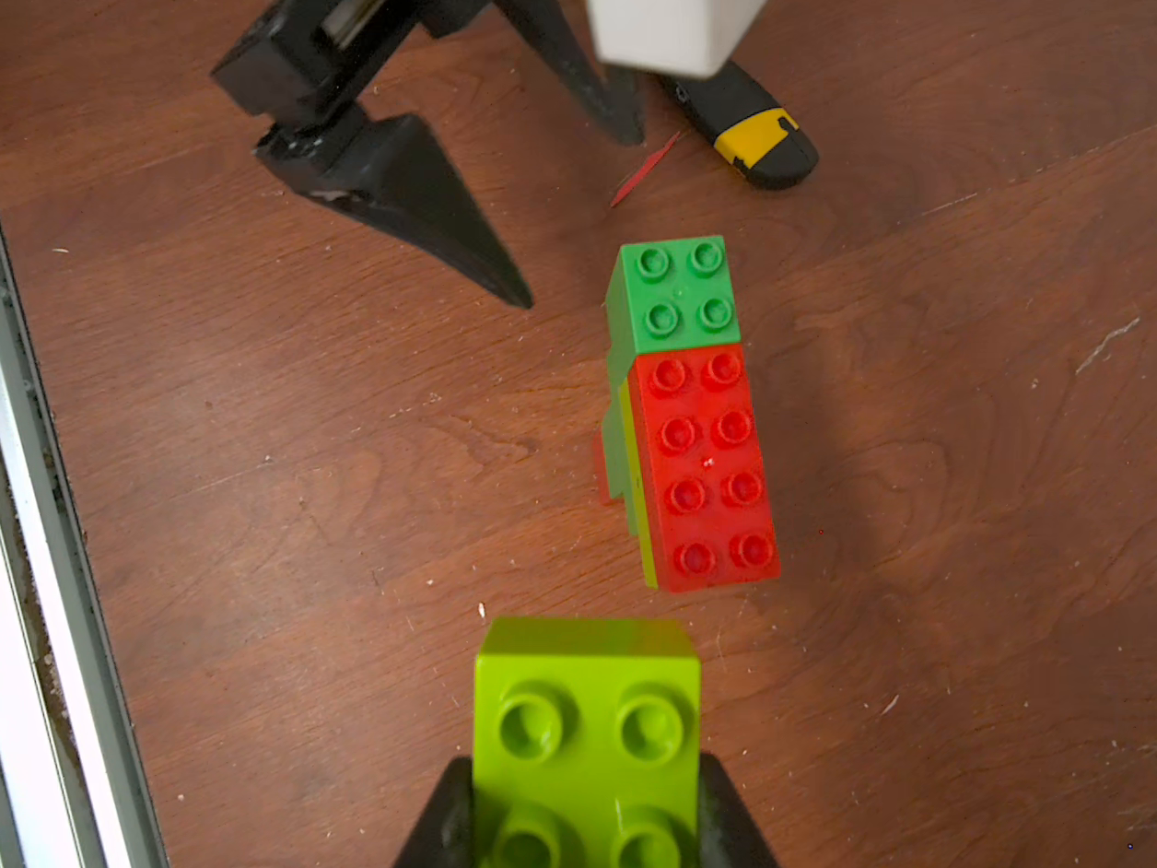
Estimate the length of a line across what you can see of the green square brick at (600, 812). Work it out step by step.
Physical size ≈ 3.0 cm
Edges: (474, 810), (695, 814)
Size in the image = √((695 - 474)² + (814 - 810)²) = 221 px
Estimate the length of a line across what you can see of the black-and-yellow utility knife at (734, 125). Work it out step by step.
Physical size ≈ 3.9 cm
Edges: (713, 145), (769, 93)
Size in the image = √((769 - 713)² + (145 - 93)²) = 76 px
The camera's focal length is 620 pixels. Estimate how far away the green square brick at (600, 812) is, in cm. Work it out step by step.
Depth = focal length · physical size / size in the image = 620 · 3.0 / 221 = 8.4 cm
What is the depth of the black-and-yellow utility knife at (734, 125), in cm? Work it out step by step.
Depth = focal length · physical size / size in the image = 620 · 3.9 / 76 = 31.8 cm
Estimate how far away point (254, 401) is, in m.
0.296
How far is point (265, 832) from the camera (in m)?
0.270
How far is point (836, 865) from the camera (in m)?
0.287
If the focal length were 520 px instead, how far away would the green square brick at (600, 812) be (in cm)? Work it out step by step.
Depth = focal length · physical size / size in the image = 520 · 3.0 / 221 = 7.1 cm
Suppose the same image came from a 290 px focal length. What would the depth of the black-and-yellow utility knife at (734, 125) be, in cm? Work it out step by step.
Depth = focal length · physical size / size in the image = 290 · 3.9 / 76 = 14.9 cm
